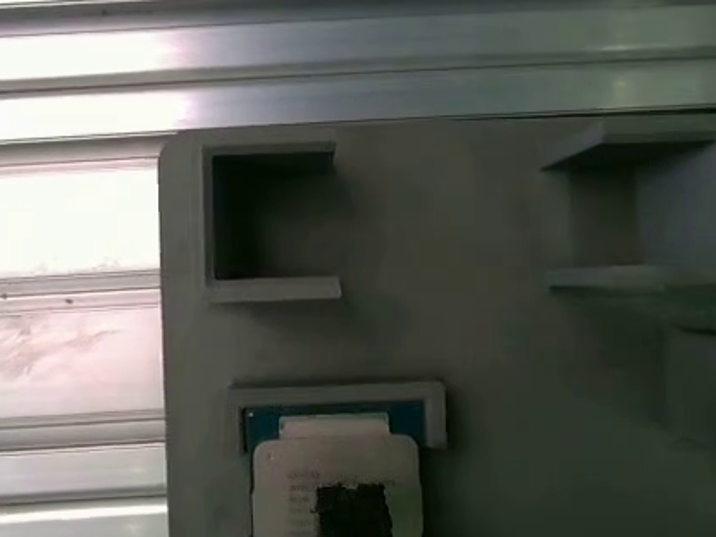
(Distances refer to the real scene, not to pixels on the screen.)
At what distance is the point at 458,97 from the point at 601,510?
124 millimetres

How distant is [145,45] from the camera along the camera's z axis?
19.3 cm

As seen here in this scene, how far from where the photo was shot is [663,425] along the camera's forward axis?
200mm

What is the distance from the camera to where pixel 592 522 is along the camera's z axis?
0.198 meters

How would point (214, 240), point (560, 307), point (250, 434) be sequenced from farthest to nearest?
1. point (560, 307)
2. point (250, 434)
3. point (214, 240)

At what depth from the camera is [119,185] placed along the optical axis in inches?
7.55

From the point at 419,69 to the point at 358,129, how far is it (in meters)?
0.027

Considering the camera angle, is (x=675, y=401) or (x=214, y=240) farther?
(x=675, y=401)

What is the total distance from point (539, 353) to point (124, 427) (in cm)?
11.9

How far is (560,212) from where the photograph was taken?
197 millimetres

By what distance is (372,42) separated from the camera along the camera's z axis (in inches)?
7.85

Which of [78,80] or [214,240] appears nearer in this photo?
[214,240]

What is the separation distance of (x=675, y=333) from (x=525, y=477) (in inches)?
2.31

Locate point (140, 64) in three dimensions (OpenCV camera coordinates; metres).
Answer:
(-0.063, -0.059, 0.193)

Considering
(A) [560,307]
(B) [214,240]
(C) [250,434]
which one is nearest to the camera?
(B) [214,240]

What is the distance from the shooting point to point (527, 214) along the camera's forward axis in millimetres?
197

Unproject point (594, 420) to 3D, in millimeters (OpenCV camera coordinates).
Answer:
(66, 43, 198)

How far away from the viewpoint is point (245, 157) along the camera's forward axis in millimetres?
156

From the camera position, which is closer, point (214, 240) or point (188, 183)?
point (214, 240)

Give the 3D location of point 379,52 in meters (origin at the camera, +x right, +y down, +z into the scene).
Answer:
(0.006, -0.063, 0.200)

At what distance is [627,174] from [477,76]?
51 mm

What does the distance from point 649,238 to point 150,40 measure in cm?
15.2

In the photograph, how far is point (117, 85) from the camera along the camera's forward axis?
19.3 cm
